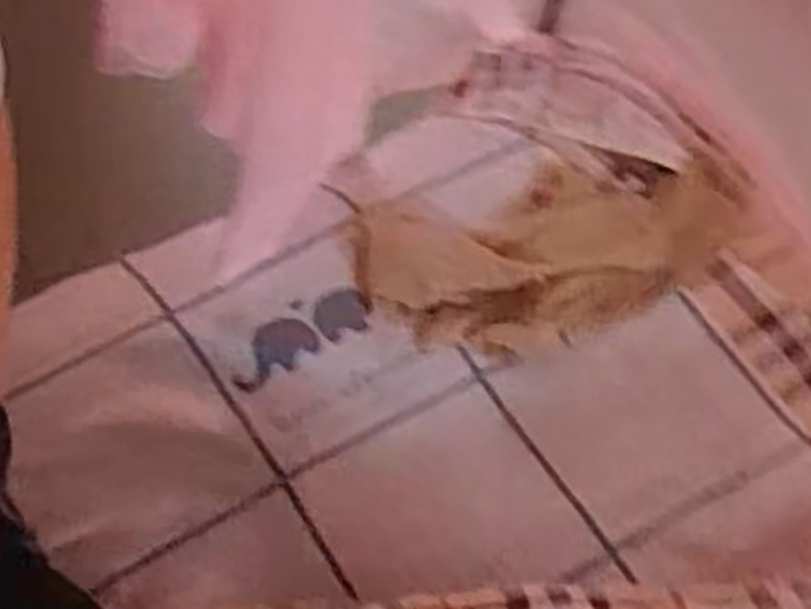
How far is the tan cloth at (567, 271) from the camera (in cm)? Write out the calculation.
Opposite edges: (356, 286), (736, 210)
Real span ≈ 27.0 cm
Apparent span = sqrt((736 - 356)^2 + (286 - 210)^2) = 388 px
Focal length ≈ 1130 px
Distance from the camera = focal length * real span / apparent span = 1130 * 27.0 / 388 = 78.6 cm
